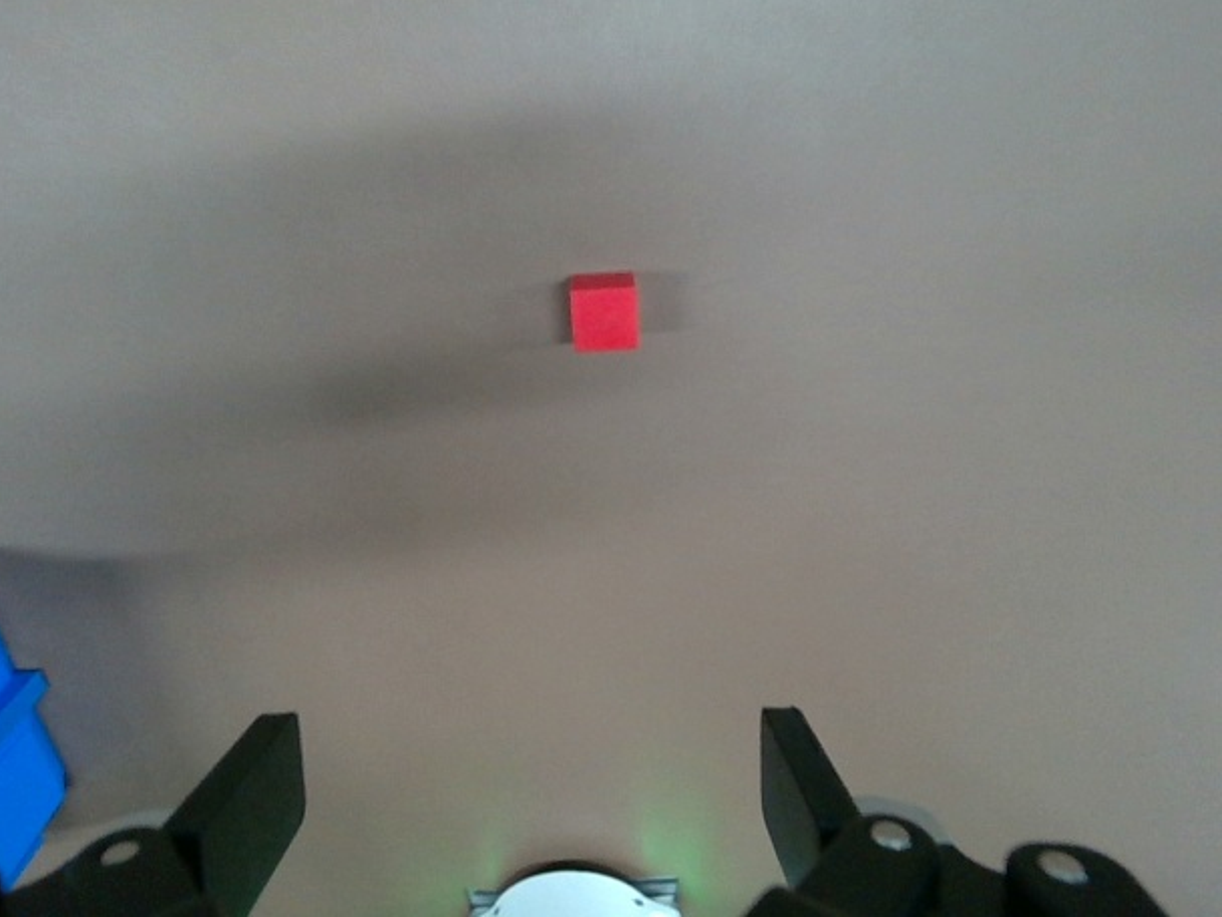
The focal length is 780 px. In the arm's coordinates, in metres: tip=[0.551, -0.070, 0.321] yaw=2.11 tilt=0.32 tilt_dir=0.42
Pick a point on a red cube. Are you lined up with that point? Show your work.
Red cube: pixel (603, 318)
Spot straight below the gripper: (578, 324)
Gap right in the image ~ 0.015 m
Gap up in the image ~ 0.003 m
Image right, in the arm's axes = (cos(yaw), sin(yaw)) = (cos(2.11), sin(2.11)) = (-0.513, 0.858)
Image up, in the arm's axes = (-sin(yaw), cos(yaw)) = (-0.858, -0.513)
Move = gap right * image right + gap up * image up = 0.015 * (-0.513, 0.858) + 0.003 * (-0.858, -0.513) = (-0.010, 0.011) m
Goal = tip + move = (0.551, -0.070) + (-0.010, 0.011) = (0.541, -0.059) m
Distance to move = sqrt((-0.010)**2 + 0.011**2) = 0.015 m
Lined up (within 0.02 m)? 0.015 < 0.02, so yes
